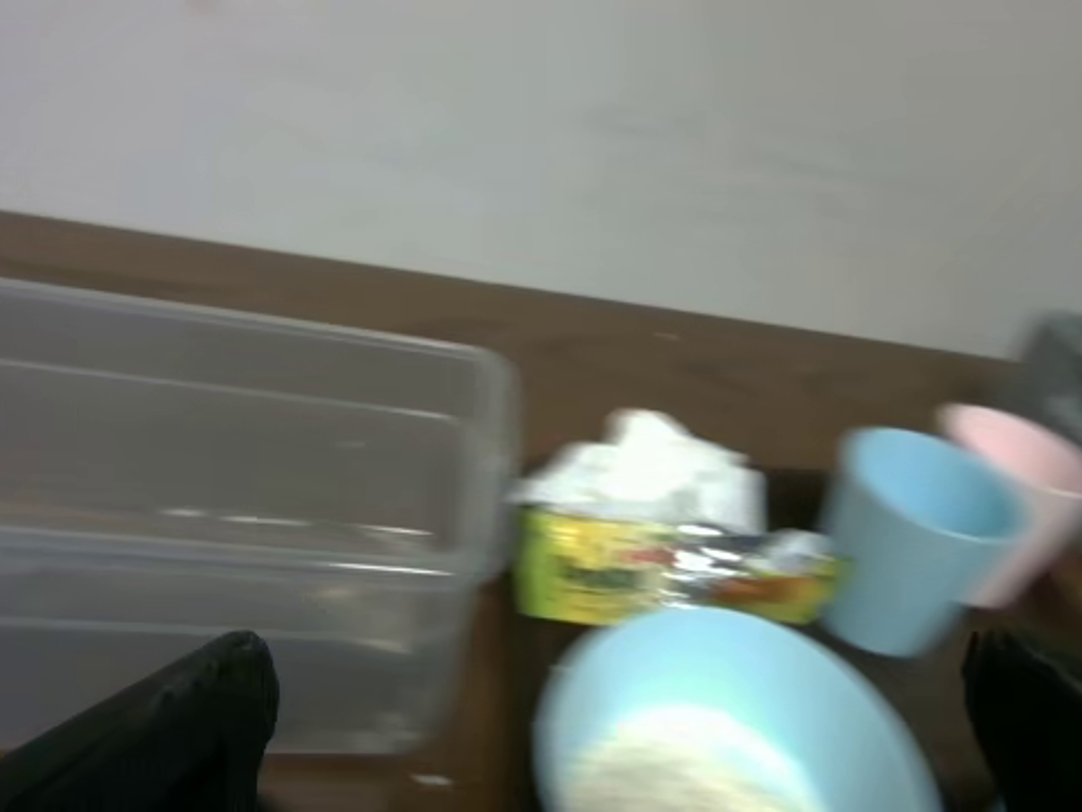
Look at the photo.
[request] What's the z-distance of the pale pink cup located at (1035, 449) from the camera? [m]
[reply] Around 0.377 m.
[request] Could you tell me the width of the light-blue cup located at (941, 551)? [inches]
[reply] About 2.7 in across.
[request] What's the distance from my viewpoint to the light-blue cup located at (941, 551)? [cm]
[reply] Estimated at 28.5 cm.
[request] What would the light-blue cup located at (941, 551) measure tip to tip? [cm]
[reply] 10.0 cm.
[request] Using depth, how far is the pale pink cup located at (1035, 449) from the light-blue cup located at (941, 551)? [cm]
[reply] My estimate is 13.4 cm.
